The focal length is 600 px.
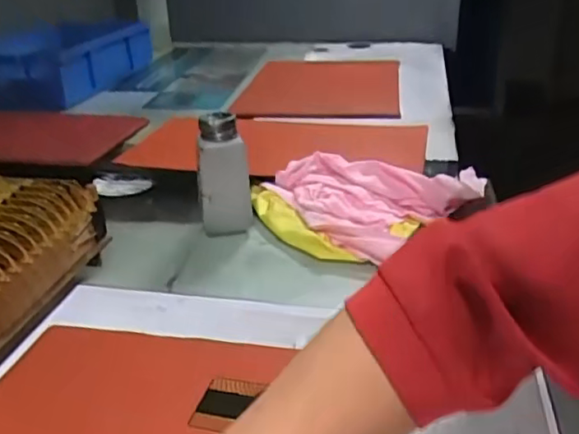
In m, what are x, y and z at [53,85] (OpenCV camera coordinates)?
(-0.434, -0.242, 1.086)

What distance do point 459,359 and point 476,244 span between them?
0.056 m

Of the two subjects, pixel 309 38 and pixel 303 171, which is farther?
pixel 309 38

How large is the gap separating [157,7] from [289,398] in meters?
1.610

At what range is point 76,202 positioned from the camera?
54.4cm

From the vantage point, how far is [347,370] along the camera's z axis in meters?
0.291

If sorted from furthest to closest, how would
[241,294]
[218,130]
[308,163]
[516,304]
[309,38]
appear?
[309,38]
[308,163]
[218,130]
[241,294]
[516,304]

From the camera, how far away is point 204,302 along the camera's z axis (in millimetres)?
540

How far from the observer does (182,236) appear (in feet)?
2.182

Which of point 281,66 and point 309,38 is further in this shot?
point 309,38

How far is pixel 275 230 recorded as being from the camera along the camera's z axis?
2.159ft

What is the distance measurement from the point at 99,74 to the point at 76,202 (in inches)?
25.97

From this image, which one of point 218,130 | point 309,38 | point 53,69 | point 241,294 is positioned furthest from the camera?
point 309,38

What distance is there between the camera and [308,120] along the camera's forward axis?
3.064ft

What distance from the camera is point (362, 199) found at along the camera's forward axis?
2.241 ft

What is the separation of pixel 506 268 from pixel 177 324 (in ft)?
1.076

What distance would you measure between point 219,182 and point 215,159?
27mm

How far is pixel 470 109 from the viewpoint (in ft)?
8.247

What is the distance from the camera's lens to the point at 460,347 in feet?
0.942

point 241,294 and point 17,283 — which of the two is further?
point 241,294

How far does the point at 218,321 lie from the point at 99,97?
2.354 ft

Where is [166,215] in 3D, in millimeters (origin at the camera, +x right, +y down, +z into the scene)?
(-150, -2, 730)

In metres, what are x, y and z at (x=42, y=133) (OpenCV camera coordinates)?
(-0.412, -0.140, 0.988)
